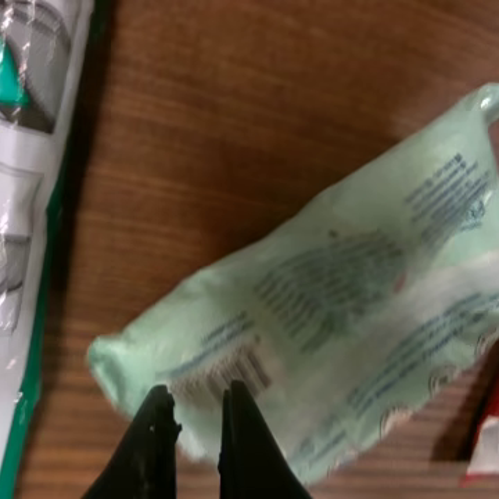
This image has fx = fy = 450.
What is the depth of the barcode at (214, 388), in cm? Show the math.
Physical size ≈ 2.0 cm
Edge pixels: (186, 403), (262, 365)
Size in the image = sqrt((262 - 186)^2 + (403 - 365)^2) = 85 px
Distance = focal length * physical size / size in the image = 450 * 2.0 / 85 = 10.6 cm
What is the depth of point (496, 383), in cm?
17.5
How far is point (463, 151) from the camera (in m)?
0.110
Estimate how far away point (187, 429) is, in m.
0.112
